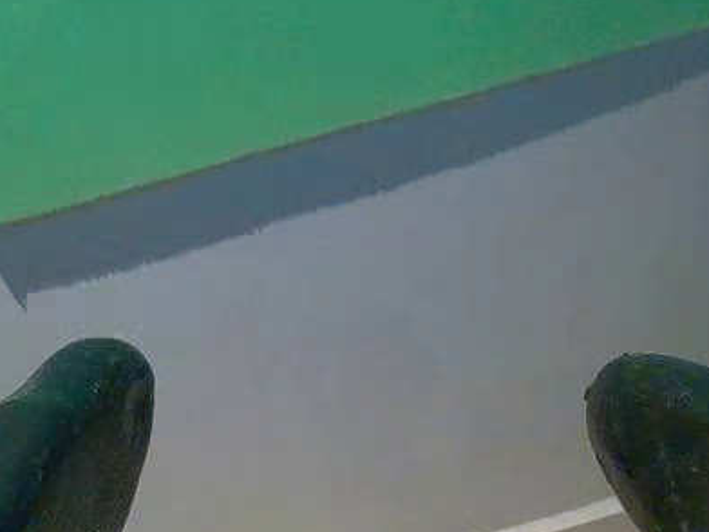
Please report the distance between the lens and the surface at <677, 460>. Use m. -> That's 0.082 metres.
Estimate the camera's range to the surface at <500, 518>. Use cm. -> Estimated at 74.9 centimetres.
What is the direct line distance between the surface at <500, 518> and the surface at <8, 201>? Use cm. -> Straight line: 57.4 centimetres.
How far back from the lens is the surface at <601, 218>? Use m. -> 0.532 metres or so.
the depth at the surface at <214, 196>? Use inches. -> The depth is 17.2 inches.
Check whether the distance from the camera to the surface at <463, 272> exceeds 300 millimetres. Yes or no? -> yes
